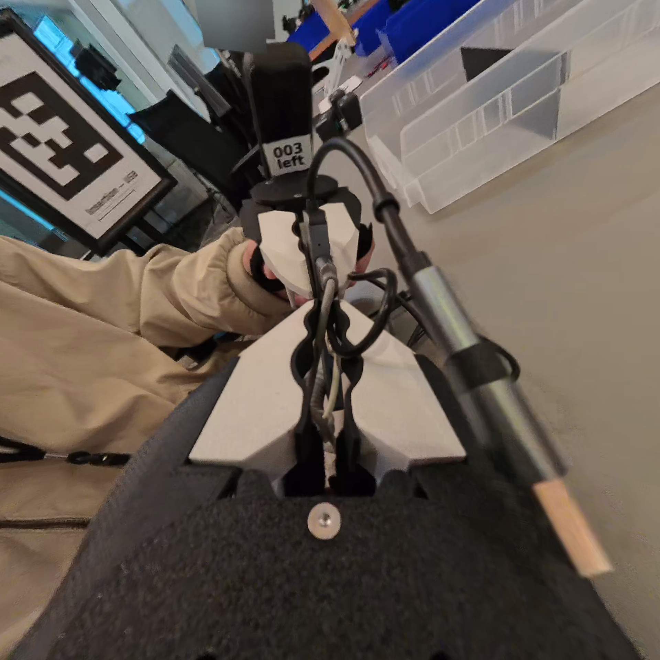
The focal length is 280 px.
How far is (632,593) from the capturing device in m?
0.114

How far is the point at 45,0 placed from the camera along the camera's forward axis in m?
2.903

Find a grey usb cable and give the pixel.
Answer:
(323, 332)

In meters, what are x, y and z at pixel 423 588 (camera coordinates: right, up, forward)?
(0.014, -0.039, 0.042)

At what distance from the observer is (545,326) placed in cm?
19.0

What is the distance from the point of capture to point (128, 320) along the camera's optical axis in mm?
371

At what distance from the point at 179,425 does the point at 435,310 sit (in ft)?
0.226

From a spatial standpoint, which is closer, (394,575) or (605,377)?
(394,575)

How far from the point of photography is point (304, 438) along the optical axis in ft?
0.242

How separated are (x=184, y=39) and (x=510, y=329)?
5662 millimetres

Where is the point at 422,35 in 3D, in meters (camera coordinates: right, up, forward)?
(0.215, 0.684, 0.642)

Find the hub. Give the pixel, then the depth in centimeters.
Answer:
[317,237], 14.5 centimeters

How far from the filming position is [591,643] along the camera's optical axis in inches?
1.56

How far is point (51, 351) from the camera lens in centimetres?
28.6

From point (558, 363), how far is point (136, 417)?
38.4 centimetres

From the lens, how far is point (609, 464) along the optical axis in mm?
138

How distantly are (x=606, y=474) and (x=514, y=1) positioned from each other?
1.721ft

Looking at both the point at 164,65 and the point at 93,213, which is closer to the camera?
the point at 93,213

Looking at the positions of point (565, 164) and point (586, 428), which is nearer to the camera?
point (586, 428)

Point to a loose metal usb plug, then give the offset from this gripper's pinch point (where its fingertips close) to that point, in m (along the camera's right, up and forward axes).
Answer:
(450, 321), offset (0.026, -0.013, -0.093)
